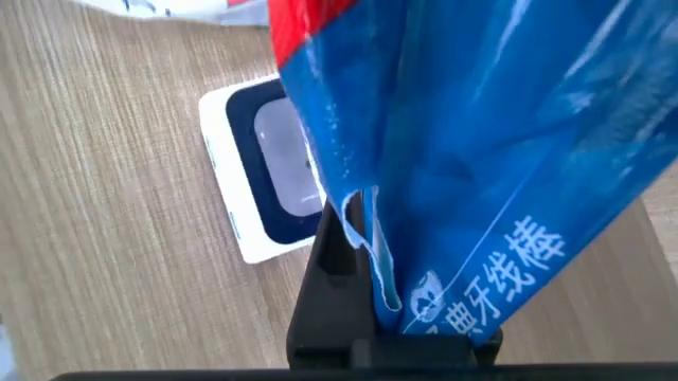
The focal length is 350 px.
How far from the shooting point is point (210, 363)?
0.660 feet

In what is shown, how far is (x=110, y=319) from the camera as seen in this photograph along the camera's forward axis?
19.1cm

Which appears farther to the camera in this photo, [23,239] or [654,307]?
[654,307]

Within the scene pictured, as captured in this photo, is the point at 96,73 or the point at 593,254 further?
the point at 593,254

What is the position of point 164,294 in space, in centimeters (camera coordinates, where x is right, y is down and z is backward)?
(-10.1, 6.2, -20.0)

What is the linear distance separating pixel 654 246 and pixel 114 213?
1.363 feet

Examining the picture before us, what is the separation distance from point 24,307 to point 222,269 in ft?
0.329

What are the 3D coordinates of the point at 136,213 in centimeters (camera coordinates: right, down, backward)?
(-11.8, 1.5, -20.3)

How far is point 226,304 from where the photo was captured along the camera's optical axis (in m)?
0.208

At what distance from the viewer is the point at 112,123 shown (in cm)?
20.6

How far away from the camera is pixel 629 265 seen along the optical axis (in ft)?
0.983

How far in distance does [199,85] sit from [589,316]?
0.346 metres

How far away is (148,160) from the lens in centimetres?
20.8

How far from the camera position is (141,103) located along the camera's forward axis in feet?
0.696

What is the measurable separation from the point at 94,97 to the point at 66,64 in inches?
1.00

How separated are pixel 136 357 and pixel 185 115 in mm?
143

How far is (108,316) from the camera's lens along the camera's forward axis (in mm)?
191

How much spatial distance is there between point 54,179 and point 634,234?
0.437m

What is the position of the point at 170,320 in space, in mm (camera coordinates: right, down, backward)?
(-97, 76, -199)

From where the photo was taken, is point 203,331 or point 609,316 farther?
point 609,316

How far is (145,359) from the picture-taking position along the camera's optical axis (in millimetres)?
193
